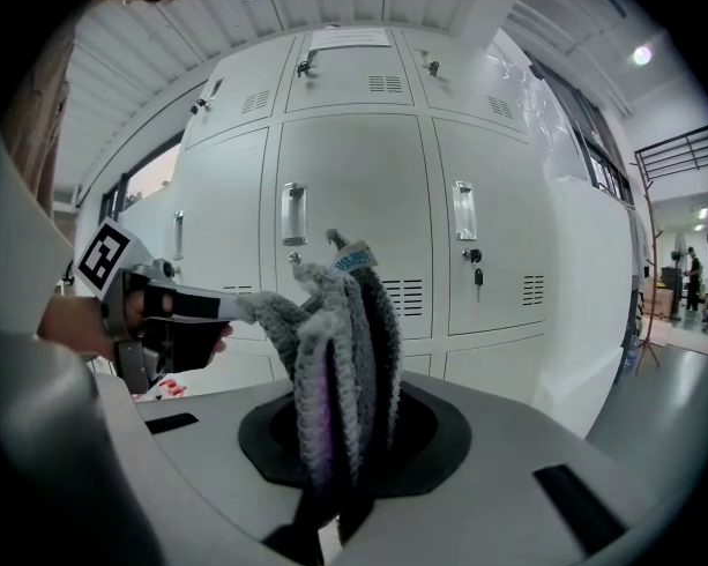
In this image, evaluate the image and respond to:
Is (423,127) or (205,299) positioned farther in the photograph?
(423,127)

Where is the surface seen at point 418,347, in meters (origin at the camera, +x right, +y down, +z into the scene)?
(0.111, 0.110, 0.278)

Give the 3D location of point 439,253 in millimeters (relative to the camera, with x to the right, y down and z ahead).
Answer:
(140, -48, 266)

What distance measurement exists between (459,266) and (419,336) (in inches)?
5.36

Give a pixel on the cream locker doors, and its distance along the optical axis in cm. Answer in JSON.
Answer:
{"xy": [351, 208], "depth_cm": 26.8}

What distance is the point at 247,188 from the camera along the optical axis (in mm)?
271

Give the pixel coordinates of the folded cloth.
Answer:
[334,347]

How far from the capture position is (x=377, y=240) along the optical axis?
270mm

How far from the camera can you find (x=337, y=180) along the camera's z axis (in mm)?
265

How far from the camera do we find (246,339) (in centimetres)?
29.2

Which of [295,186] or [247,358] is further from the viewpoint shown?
[247,358]

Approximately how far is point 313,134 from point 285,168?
0.083 meters

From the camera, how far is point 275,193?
270mm

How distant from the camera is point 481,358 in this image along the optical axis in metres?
0.275

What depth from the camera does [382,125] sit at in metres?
0.253

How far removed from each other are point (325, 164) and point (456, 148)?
24.7 cm

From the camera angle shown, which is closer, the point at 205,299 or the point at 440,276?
the point at 205,299

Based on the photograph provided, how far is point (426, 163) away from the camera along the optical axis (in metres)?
0.256

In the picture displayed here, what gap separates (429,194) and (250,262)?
32.9 cm
